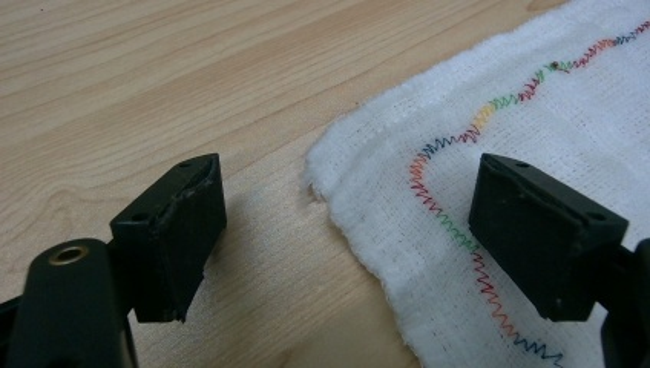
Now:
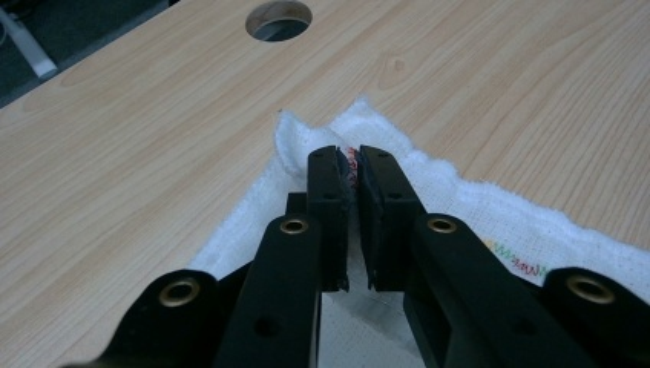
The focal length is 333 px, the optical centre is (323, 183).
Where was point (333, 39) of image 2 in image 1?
out of view
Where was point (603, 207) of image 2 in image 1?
out of view
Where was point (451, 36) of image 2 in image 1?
out of view
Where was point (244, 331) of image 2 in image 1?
on the gripper
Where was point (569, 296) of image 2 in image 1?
on the gripper
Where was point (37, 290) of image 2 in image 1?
[304, 21]
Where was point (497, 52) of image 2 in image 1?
out of view
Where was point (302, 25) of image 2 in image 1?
out of view
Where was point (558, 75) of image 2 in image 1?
out of view
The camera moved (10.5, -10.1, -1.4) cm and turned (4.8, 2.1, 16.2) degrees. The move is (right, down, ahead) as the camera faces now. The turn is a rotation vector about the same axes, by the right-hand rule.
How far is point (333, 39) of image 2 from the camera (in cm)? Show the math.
Same point in image 1: out of view, so can't triangulate
Depth ≈ 22.6 cm
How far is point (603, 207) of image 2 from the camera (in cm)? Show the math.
Same point in image 1: out of view, so can't triangulate
Depth ≈ 15.4 cm
